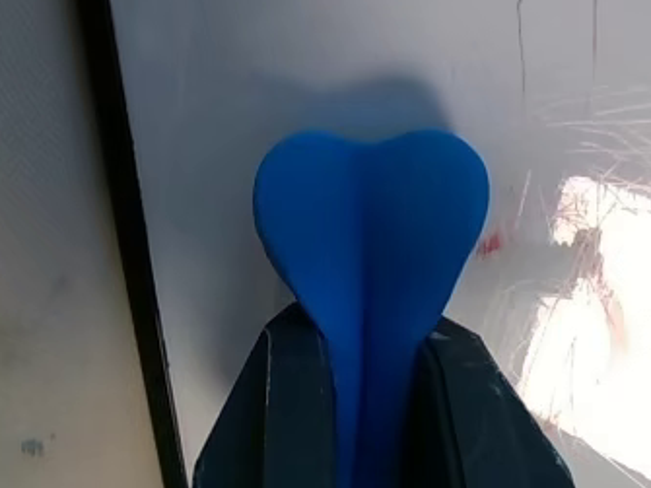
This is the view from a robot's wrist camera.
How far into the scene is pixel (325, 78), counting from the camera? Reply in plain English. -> Measured from the camera, pixel (325, 78) is 113 millimeters away.
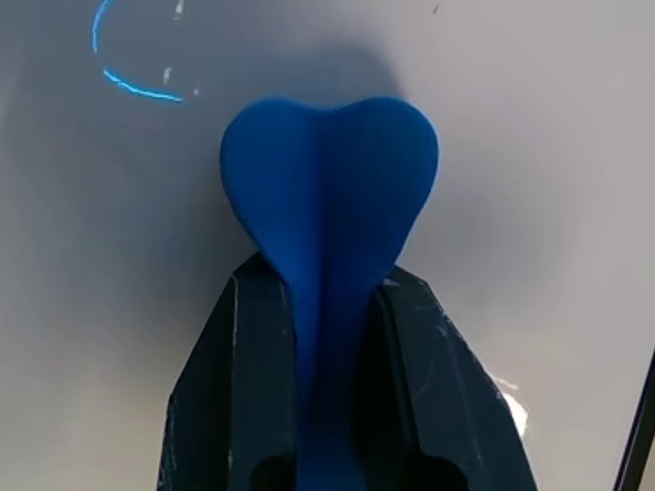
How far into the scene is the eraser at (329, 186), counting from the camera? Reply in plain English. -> Measured from the camera, the eraser at (329, 186) is 109 millimeters away.
